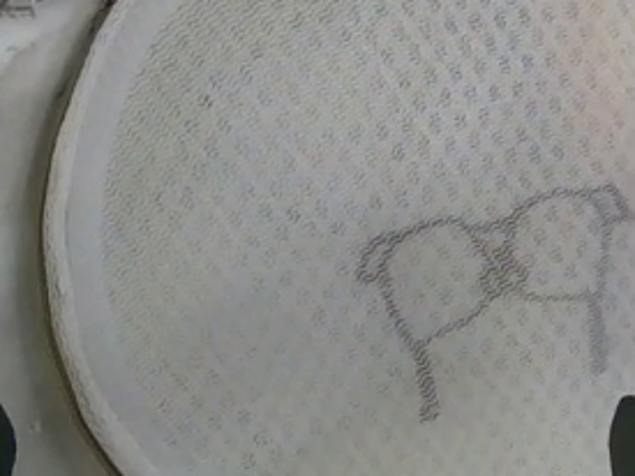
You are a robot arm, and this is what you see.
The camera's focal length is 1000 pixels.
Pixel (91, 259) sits one hundred seventy-one millimetres from the camera.
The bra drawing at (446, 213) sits one hundred eighty-seven millimetres from the camera.
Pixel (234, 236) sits one hundred seventy-nine millimetres from the camera.
